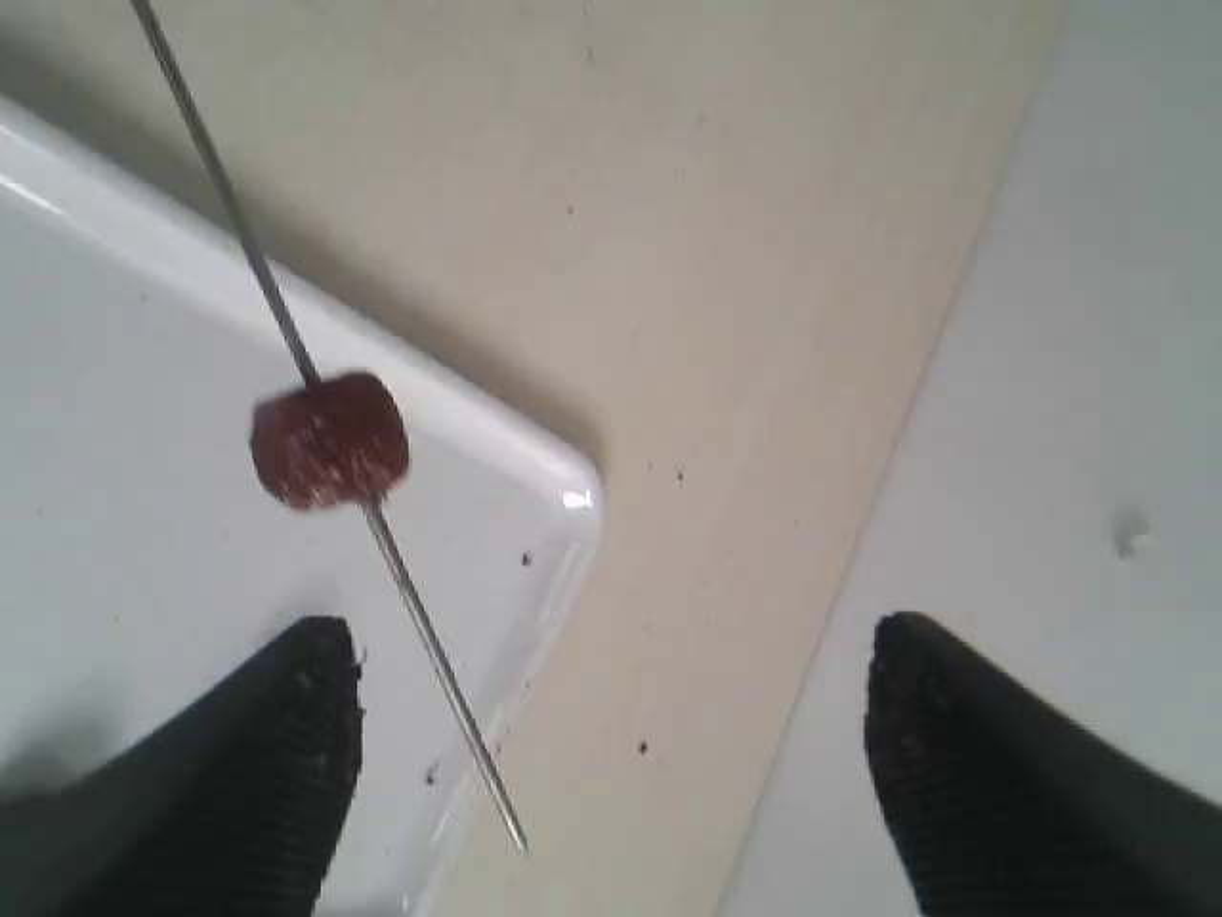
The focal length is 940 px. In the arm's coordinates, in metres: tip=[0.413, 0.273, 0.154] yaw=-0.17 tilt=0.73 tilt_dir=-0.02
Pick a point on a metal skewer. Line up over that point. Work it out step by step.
Metal skewer: pixel (256, 258)
Going straight down, the gripper lands at: (157, 414)
Offset right in the image ≈ 0.027 m
Offset up in the image ≈ 0.039 m
Image right, in the arm's axes = (cos(yaw), sin(yaw)) = (cos(-0.17), sin(-0.17)) = (0.986, -0.169)
Image up, in the arm's axes = (-sin(yaw), cos(yaw)) = (0.169, 0.986)
Move = offset right × image right + offset up × image up = 0.027 × (0.986, -0.169) + 0.039 × (0.169, 0.986) = (0.033, 0.034) m
Target = tip + move = (0.413, 0.273) + (0.033, 0.034) = (0.446, 0.307) m
Distance to move = √(0.033² + 0.034²) = 0.047 m
Already lined up (within 0.02 m)? 0.047 ≥ 0.02, so no
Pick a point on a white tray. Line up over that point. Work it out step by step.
White tray: pixel (149, 562)
Going straight down, the gripper lands at: (157, 414)
Offset right in the image ≈ -0.005 m
Offset up in the image ≈ -0.039 m
Image right, in the arm's axes = (cos(yaw), sin(yaw)) = (cos(-0.17), sin(-0.17)) = (0.986, -0.169)
Image up, in the arm's axes = (-sin(yaw), cos(yaw)) = (0.169, 0.986)
Move = offset right × image right + offset up × image up = -0.005 × (0.986, -0.169) + (-0.039) × (0.169, 0.986) = (-0.012, -0.038) m
Target = tip + move = (0.413, 0.273) + (-0.012, -0.038) = (0.401, 0.235) m
Distance to move = √((-0.012)² + (-0.038)²) = 0.040 m
Already lined up (within 0.02 m)? 0.040 ≥ 0.02, so no
